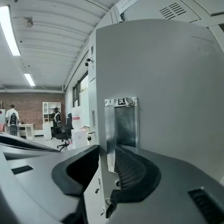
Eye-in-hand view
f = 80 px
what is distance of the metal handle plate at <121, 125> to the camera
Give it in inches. It's 4.1 in away.
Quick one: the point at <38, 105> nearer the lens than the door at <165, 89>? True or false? False.
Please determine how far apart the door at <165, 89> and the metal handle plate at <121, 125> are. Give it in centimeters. Just about 8.5 cm.
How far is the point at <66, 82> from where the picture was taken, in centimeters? 339.8 cm or so.
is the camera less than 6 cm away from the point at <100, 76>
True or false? False.
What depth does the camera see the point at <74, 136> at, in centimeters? I'd say 144.9 cm.
